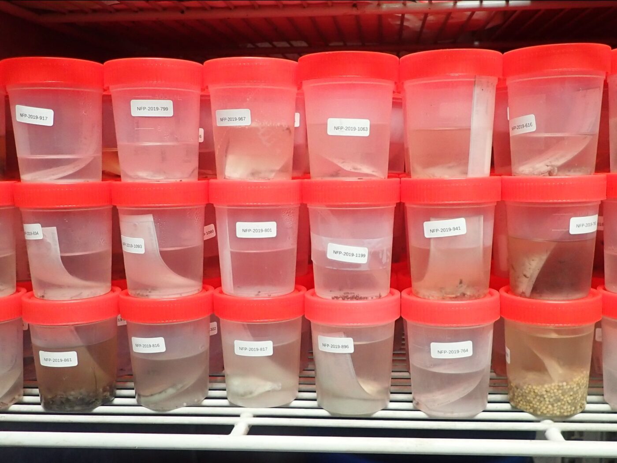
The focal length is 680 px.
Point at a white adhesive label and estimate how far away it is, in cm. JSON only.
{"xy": [152, 108], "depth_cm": 48.5}
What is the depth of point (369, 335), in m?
0.497
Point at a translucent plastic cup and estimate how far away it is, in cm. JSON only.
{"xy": [555, 107], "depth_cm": 47.3}
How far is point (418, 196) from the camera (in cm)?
48.3
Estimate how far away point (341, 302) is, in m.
0.489
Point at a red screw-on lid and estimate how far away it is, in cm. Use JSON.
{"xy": [558, 59], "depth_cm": 46.4}
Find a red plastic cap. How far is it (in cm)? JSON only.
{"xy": [554, 188], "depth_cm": 47.3}
